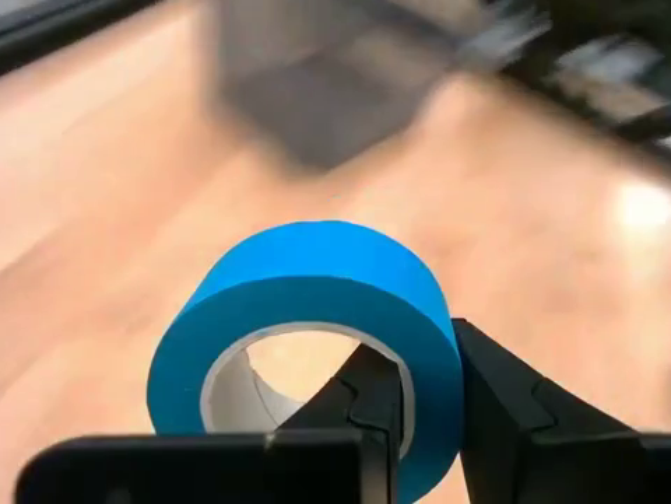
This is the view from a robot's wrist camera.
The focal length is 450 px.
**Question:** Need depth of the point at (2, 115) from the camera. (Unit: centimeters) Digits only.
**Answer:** 31.2

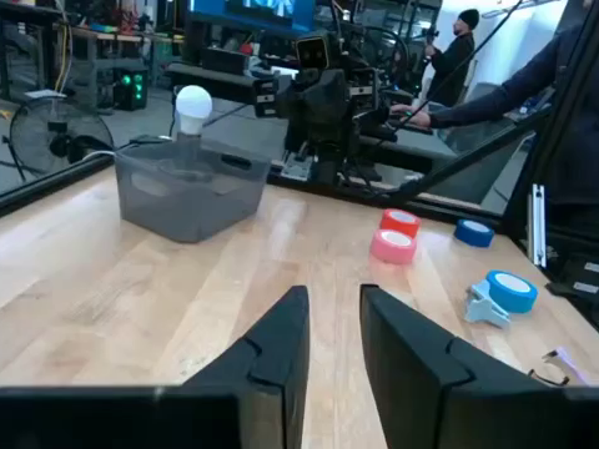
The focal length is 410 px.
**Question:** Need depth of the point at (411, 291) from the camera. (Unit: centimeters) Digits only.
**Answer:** 49.0

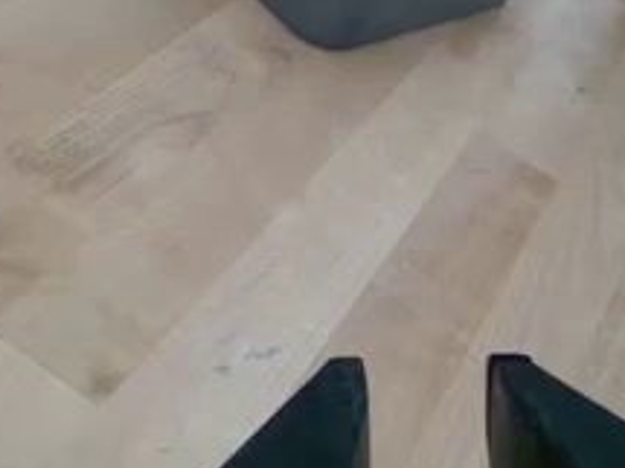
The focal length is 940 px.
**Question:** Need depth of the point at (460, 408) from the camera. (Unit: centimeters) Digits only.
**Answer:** 34.9

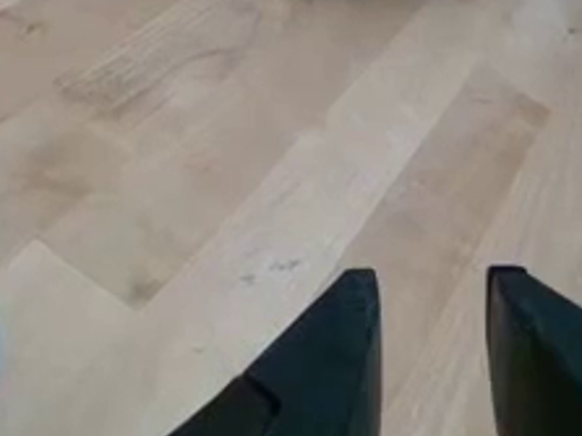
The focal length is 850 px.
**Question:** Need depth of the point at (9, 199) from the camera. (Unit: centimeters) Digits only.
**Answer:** 32.1

